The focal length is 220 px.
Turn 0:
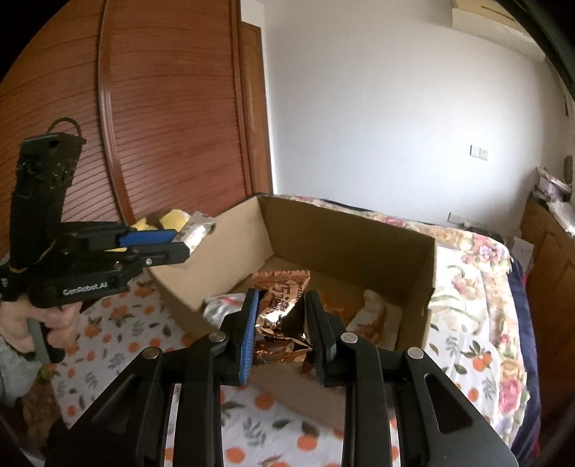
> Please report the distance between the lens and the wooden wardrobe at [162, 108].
About 668 mm.
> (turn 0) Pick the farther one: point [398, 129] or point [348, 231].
Point [398, 129].
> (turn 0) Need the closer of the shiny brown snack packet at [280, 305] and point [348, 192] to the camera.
The shiny brown snack packet at [280, 305].
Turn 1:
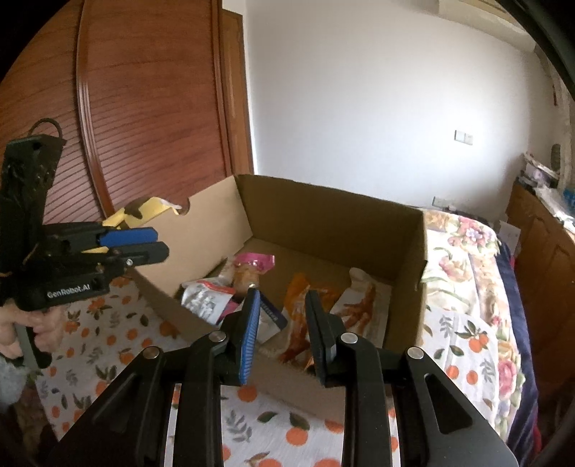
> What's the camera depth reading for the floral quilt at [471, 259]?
About 678 mm.
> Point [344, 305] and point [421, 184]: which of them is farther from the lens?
Point [421, 184].
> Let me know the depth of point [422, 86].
About 1129 mm.
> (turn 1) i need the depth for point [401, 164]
About 1565 mm.
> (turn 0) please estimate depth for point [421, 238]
About 251 mm.
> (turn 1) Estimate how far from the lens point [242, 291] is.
About 273 mm.
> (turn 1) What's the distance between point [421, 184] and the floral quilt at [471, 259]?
About 1097 mm.
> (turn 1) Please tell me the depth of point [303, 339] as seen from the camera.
About 224 mm.
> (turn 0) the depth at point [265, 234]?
About 418 mm.
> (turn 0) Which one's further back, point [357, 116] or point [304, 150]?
Point [304, 150].
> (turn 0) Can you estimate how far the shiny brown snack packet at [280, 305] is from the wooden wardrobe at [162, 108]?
About 910 mm.
